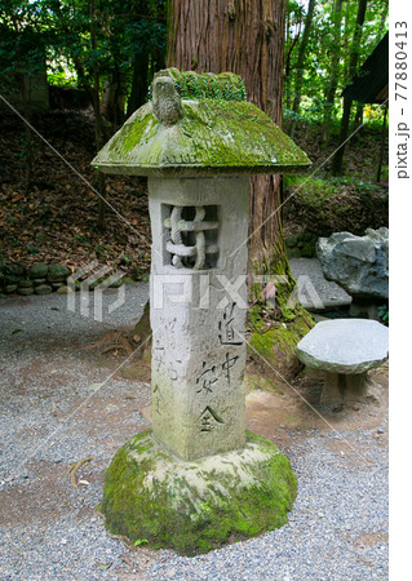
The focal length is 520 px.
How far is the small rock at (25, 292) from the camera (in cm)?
753.1
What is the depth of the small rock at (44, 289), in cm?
762.5
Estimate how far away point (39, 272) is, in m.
7.62
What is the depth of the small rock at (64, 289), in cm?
766.8
